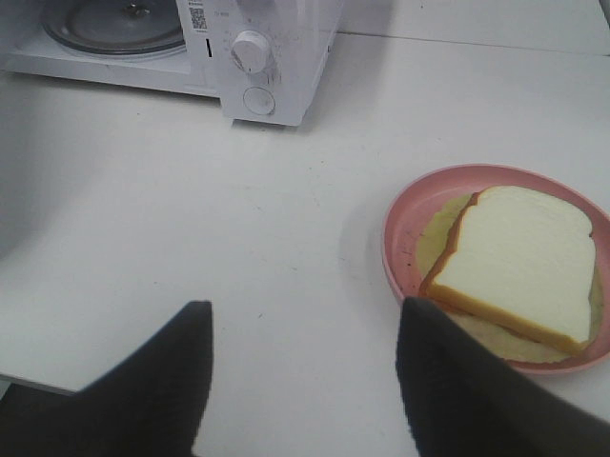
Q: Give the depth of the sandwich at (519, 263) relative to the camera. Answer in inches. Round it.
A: 15 in
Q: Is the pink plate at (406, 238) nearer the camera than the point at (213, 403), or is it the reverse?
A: The point at (213, 403)
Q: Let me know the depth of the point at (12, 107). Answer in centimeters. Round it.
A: 60 cm
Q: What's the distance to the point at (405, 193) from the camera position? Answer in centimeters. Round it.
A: 45 cm
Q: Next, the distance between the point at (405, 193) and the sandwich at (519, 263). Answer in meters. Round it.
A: 0.12 m
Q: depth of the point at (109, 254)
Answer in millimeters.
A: 443 mm
